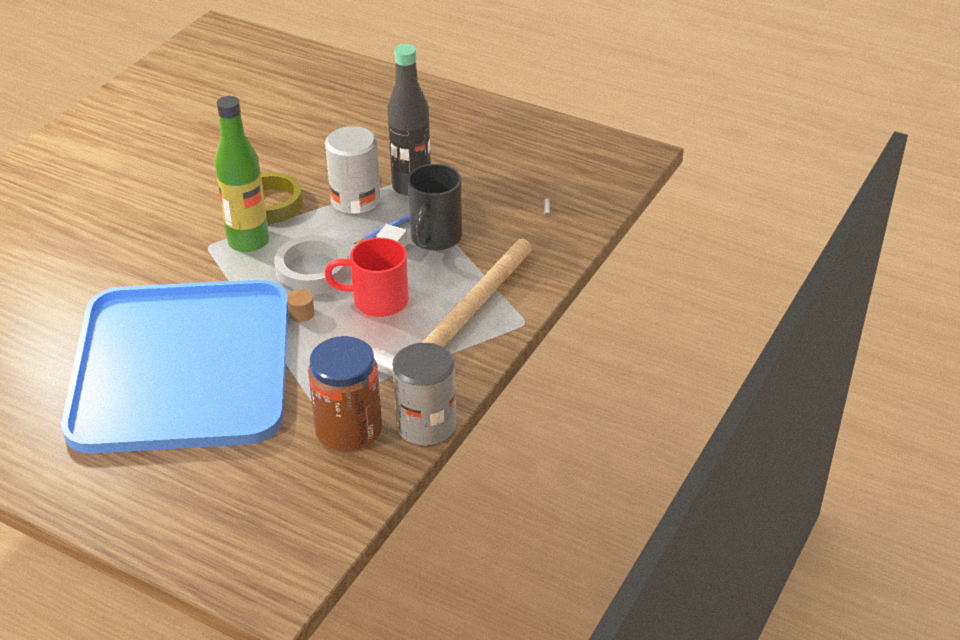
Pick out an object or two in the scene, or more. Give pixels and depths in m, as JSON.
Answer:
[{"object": "can", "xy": [424, 393], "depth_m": 1.622}]

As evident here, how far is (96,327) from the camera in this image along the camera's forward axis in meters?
1.848

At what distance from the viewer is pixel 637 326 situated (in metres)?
2.899

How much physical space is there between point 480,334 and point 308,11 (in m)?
2.318

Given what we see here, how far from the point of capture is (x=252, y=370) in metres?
1.783

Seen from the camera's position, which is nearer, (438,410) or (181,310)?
(438,410)

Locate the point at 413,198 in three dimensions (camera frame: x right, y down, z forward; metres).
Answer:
(-0.093, -0.169, 1.930)

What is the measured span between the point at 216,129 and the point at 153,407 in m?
0.633

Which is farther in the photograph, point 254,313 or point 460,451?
point 460,451

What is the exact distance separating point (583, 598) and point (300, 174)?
2.852 ft

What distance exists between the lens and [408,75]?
1.954 m

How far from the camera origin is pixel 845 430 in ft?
8.750

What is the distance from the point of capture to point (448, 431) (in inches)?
66.23

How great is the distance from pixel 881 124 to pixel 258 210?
204.2cm

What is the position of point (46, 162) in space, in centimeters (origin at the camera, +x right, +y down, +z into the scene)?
(-67.1, -24.4, 214.6)

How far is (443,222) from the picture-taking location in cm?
194.3

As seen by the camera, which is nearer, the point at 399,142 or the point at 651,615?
the point at 651,615

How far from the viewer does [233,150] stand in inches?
73.67
